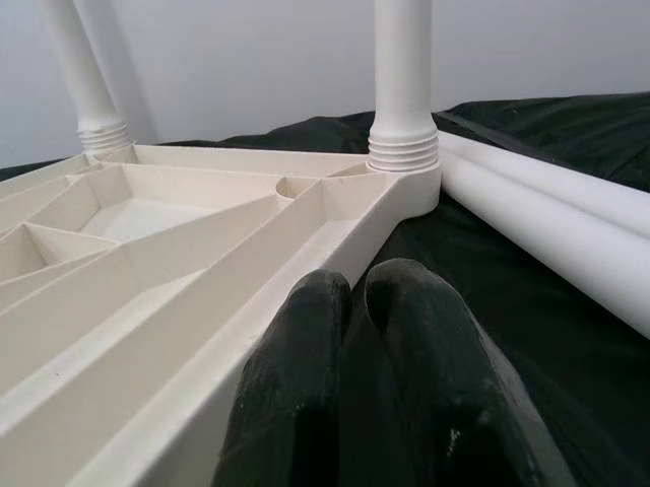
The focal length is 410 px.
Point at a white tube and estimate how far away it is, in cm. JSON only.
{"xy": [402, 132], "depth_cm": 23.0}
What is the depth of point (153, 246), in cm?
22.9
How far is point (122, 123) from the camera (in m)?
0.390
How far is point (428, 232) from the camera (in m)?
0.235
